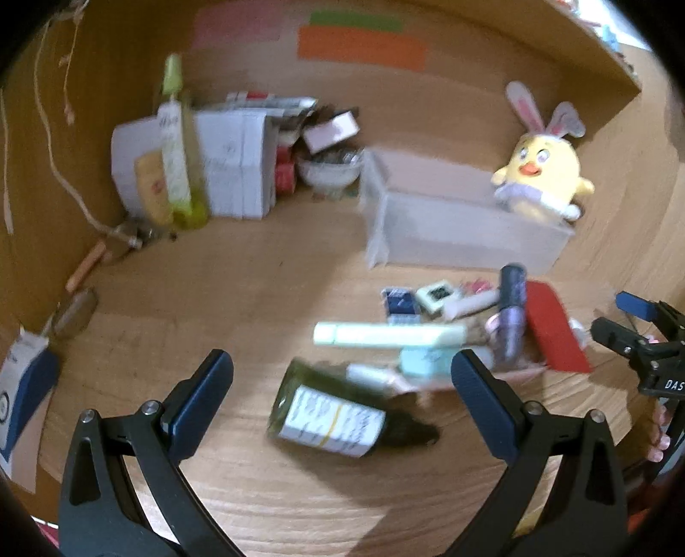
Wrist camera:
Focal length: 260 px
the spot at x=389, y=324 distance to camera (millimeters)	181
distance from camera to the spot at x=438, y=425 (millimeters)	142
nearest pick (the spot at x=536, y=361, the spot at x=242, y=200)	spot at x=536, y=361
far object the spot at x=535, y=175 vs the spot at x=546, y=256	spot at x=535, y=175
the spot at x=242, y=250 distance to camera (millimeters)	268
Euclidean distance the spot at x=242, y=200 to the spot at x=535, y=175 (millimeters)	455
